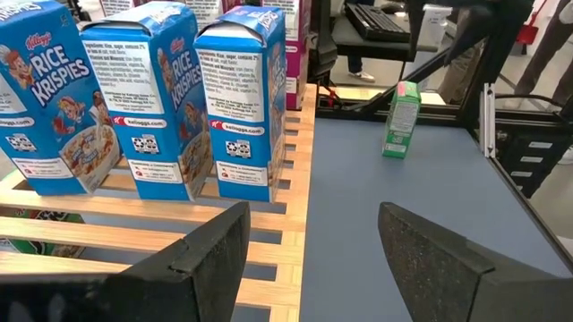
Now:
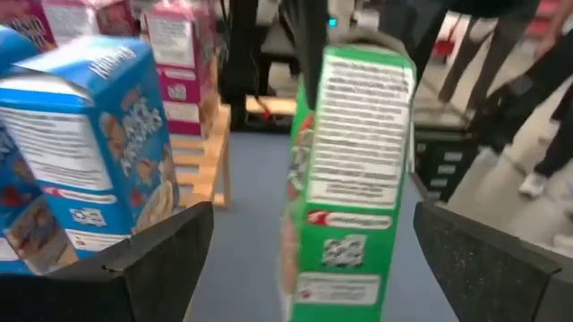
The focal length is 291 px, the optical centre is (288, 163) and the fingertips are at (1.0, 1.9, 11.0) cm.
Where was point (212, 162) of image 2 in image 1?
[308, 128]
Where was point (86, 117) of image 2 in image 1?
[261, 56]
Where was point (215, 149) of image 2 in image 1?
[309, 117]
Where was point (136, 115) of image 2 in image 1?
[275, 67]
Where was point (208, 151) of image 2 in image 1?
[303, 120]
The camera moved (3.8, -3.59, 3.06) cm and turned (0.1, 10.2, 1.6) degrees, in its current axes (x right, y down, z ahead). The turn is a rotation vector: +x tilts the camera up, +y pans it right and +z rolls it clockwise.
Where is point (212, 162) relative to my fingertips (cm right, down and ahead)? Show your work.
Same point in image 1: (308, 128)
Lens distortion: small
With the camera's turn undone = (308, 128) rotated by (-0.1, -10.2, -1.6) degrees = (255, 129)
Parallax in x = 255 - 212 = 43 px
Pixels from centre = 255 - 288 = -33 px
Depth = (focal length * move right - pixels from centre * move ahead) / parallax = (291 * 3.8 - (-33) * 3.06) / 43 = (1105.8 - (-100.98)) / 43 = 1206.78 / 43 = 28.1 cm
Right of the camera = (x - centre x) * depth / focal length = (212 - 288) * 28.1 / 291 = -7.3 cm
Down from the camera = (y - centre y) * depth / focal length = (162 - 163) * 28.1 / 291 = -0.1 cm
From the fingertips = (right, down, depth) - fingertips = (-7.3, -0.1, 28.1) - (1.0, 1.9, 11.0) = (-8.3, -2.0, 17.1) cm
Between the fingers? no
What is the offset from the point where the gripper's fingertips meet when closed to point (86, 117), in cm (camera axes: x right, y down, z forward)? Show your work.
Same point in image 1: (261, 56)
Lens distortion: small
With the camera's turn undone = (261, 56) rotated by (-0.1, -10.2, -1.6) degrees = (204, 54)
Parallax in x = 204 - 86 = 118 px
Pixels from centre = 204 - 288 = -84 px
Depth = (focal length * move right - pixels from centre * move ahead) / parallax = (291 * 3.8 - (-84) * 3.06) / 118 = (1105.8 - (-257.04)) / 118 = 1362.84 / 118 = 11.5 cm
Right of the camera: about -8.1 cm
Down from the camera: about -1.9 cm
From the fingertips = (right, down, depth) - fingertips = (-8.1, -1.9, 11.5) - (1.0, 1.9, 11.0) = (-9.1, -3.8, 0.5) cm
Between the fingers? no
